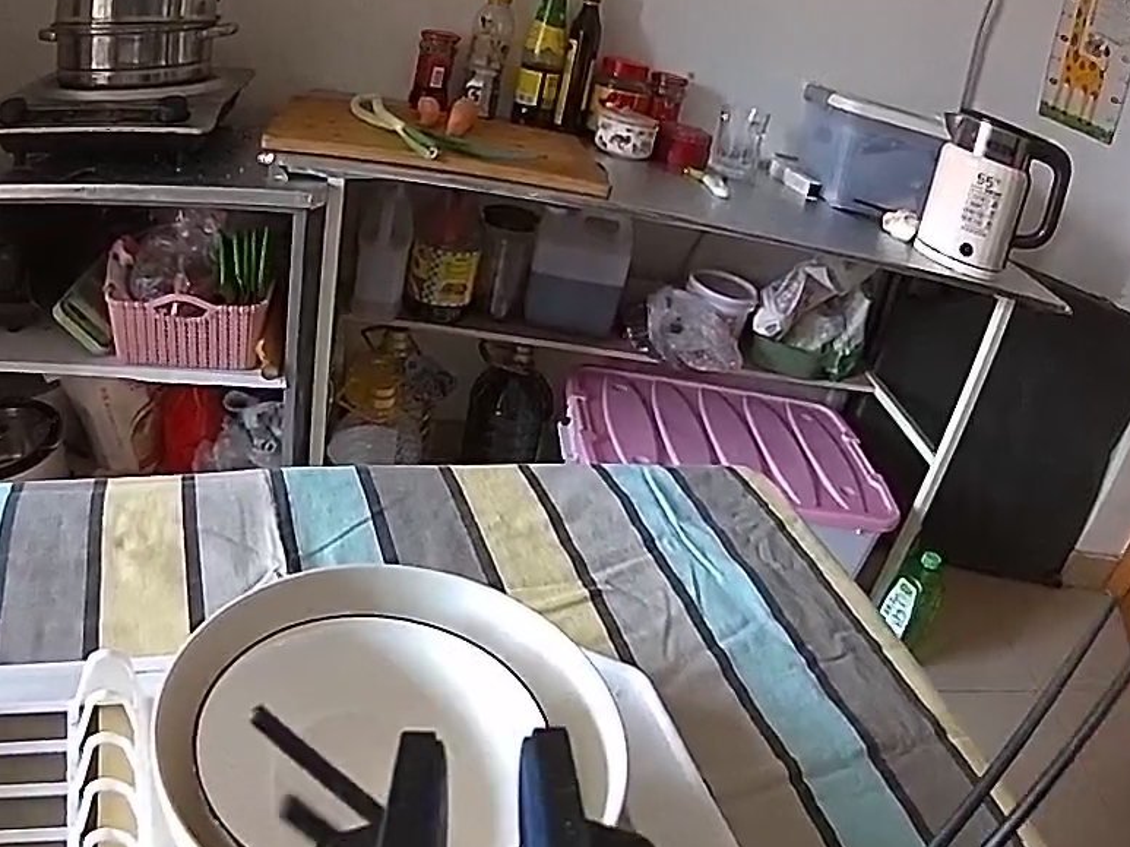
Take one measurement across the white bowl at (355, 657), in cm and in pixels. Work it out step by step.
Physical size ≈ 15.4 cm
Edge pixels: (156, 757), (617, 708)
Size in the image = sqrt((617 - 156)^2 + (757 - 708)^2) = 464 px
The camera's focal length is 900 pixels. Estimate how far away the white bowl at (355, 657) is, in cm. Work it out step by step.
Depth = focal length * physical size / size in the image = 900 * 15.4 / 464 = 29.9 cm
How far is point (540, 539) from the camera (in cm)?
50.8
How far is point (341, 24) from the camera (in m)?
1.305
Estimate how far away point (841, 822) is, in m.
0.372
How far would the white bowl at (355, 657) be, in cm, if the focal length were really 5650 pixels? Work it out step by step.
Depth = focal length * physical size / size in the image = 5650 * 15.4 / 464 = 187.5 cm
